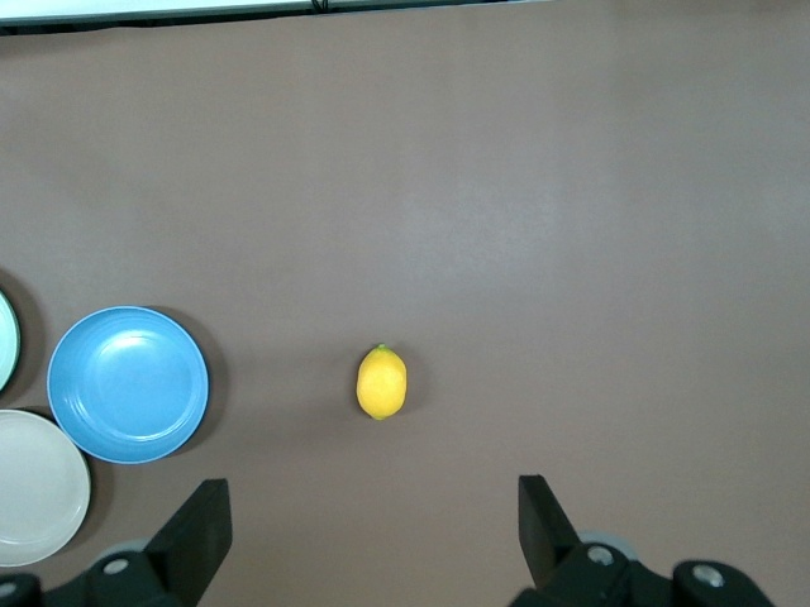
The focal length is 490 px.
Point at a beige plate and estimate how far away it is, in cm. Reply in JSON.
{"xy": [37, 488], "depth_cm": 62.3}
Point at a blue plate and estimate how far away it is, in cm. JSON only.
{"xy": [128, 383], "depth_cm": 62.2}
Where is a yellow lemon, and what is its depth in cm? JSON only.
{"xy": [381, 381], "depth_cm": 57.4}
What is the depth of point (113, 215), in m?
0.619
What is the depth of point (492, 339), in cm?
63.3
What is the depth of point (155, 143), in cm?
61.5
